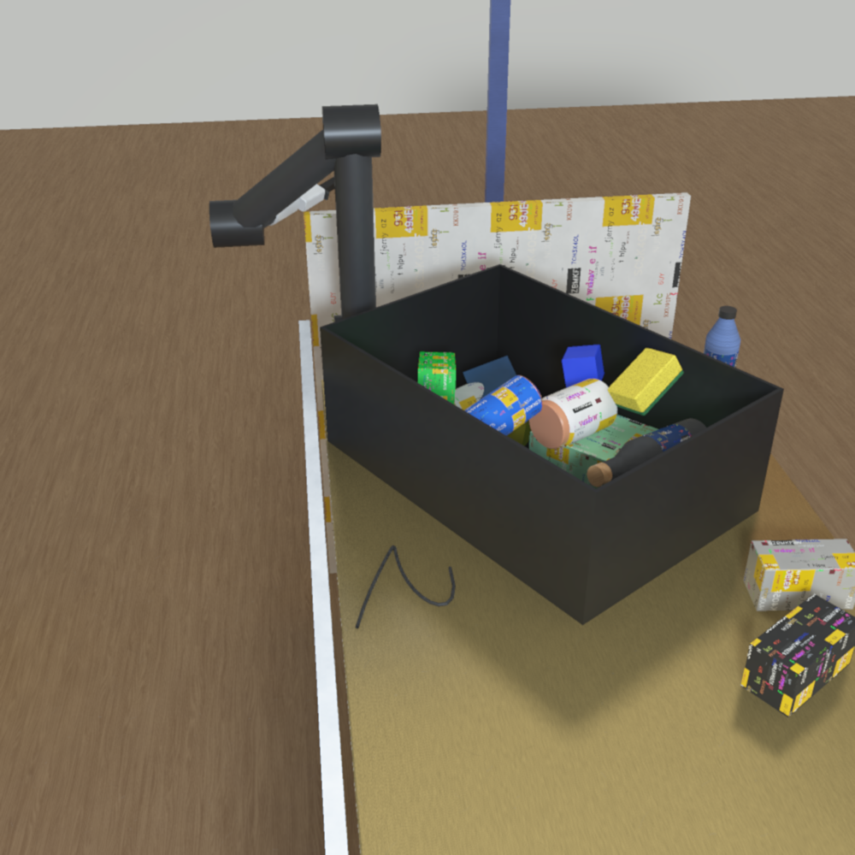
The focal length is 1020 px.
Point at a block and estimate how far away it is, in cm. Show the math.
Pixel: (582, 364)
Edges: (564, 368), (602, 362)
Size in pixels = √((602 − 564)² + (368 − 362)²) = 38 px
True size ≈ 6.1 cm
Distance = focal length × true size ÷ size in pixels = 1020 × 6.1 ÷ 38 = 163.7 cm
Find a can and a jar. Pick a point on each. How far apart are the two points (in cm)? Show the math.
Can: at (509, 405), depth ≈ 149.7 cm
Jar: at (574, 414), depth ≈ 153.5 cm
Offset across the image ≈ 10.1 cm
Depth offset = 153.5 − 149.7 = 3.8 cm
Distance = √(offset across the image² + depth offset²) = √(10.1² + 3.8²) = 10.8 cm
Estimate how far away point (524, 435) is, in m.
1.71
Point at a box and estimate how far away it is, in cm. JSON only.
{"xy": [438, 374], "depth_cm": 162.9}
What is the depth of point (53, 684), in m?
2.13
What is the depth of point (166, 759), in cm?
196.5
